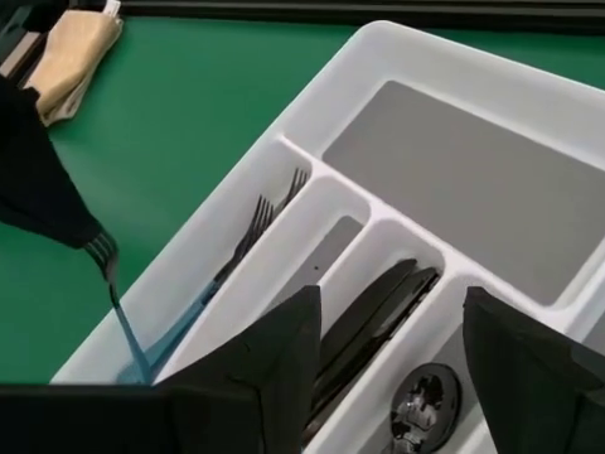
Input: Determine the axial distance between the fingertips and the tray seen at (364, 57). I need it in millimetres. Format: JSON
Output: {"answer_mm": 265}
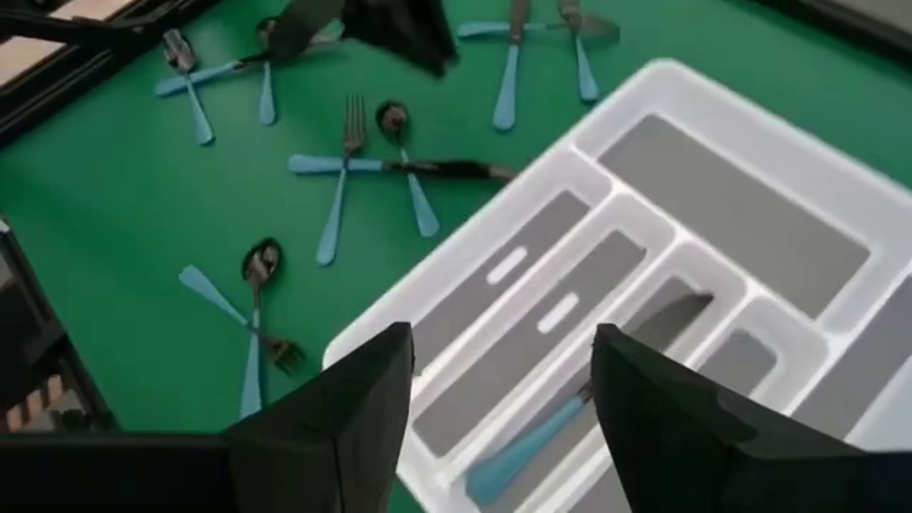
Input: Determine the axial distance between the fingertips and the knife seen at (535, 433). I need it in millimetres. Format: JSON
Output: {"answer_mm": 171}
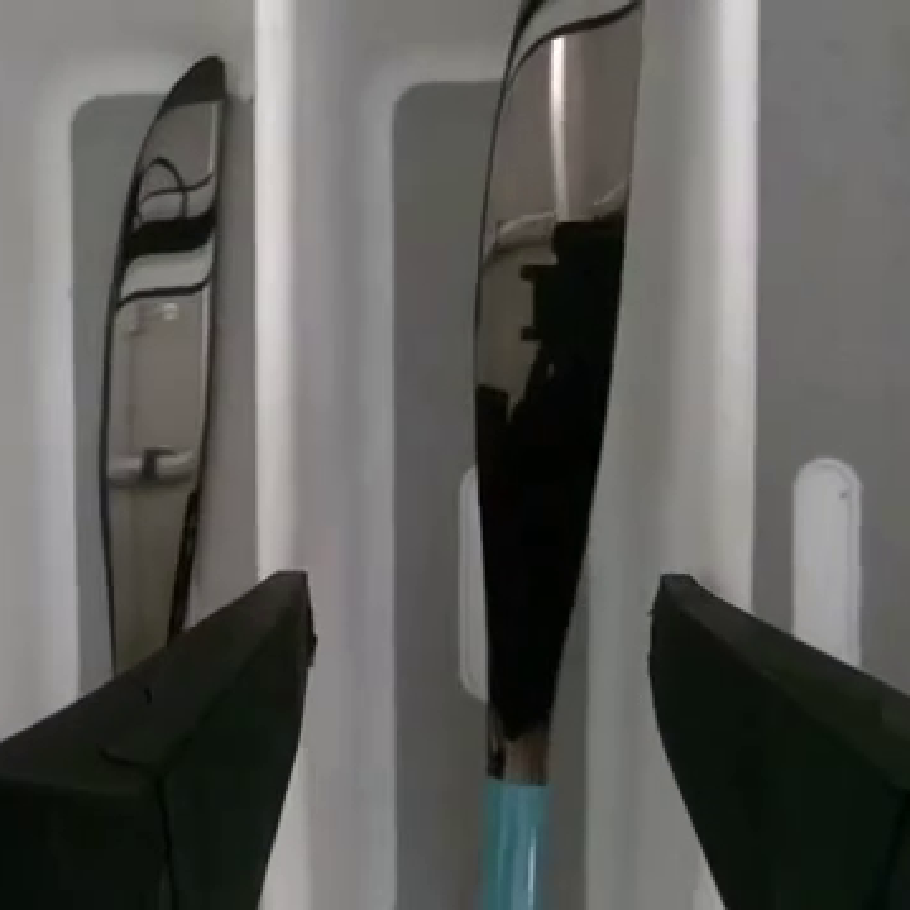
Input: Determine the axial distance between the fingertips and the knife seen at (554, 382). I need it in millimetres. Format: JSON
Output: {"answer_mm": 18}
